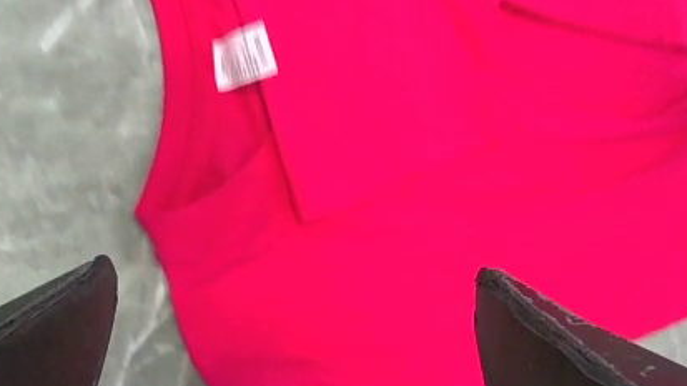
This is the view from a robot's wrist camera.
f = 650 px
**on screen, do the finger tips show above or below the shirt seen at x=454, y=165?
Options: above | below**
below

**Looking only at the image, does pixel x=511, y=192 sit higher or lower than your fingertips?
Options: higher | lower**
higher

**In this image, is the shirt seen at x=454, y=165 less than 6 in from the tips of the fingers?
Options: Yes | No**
No

